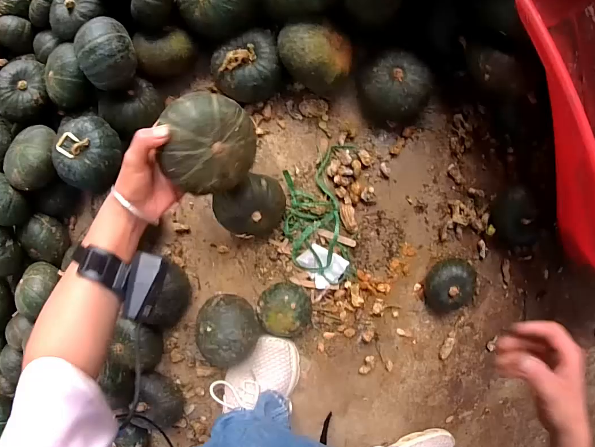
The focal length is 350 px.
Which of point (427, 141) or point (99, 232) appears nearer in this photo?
point (99, 232)

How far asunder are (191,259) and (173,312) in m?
0.095

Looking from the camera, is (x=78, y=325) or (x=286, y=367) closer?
(x=78, y=325)

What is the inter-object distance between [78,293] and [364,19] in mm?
449

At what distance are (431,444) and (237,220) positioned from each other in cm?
50.3

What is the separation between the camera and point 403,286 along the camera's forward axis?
51.0cm

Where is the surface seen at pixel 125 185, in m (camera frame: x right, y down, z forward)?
(-0.175, -0.036, 0.326)

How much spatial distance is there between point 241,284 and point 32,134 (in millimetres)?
411

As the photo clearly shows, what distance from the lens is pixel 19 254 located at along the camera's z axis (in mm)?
453

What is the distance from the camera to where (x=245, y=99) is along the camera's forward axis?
0.471 metres

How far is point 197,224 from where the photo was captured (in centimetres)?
53.1

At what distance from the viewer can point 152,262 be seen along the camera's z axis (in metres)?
0.329

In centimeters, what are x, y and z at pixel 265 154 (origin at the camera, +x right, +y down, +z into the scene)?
(-4.7, -10.4, 52.0)

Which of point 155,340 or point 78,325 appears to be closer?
point 78,325

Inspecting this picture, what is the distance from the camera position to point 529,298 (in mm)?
489

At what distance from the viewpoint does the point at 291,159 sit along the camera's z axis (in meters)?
0.516

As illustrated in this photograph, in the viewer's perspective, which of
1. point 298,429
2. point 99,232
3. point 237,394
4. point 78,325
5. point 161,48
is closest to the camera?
point 78,325

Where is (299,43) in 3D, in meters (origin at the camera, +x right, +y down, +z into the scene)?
(0.007, -0.224, 0.398)

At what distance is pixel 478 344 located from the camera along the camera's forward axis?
50.5 centimetres

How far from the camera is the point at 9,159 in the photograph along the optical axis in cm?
39.7

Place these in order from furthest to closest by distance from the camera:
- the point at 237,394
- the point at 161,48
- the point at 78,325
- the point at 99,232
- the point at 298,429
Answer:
1. the point at 298,429
2. the point at 237,394
3. the point at 161,48
4. the point at 99,232
5. the point at 78,325

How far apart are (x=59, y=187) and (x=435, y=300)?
605 mm

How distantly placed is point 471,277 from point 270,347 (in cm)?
30.3
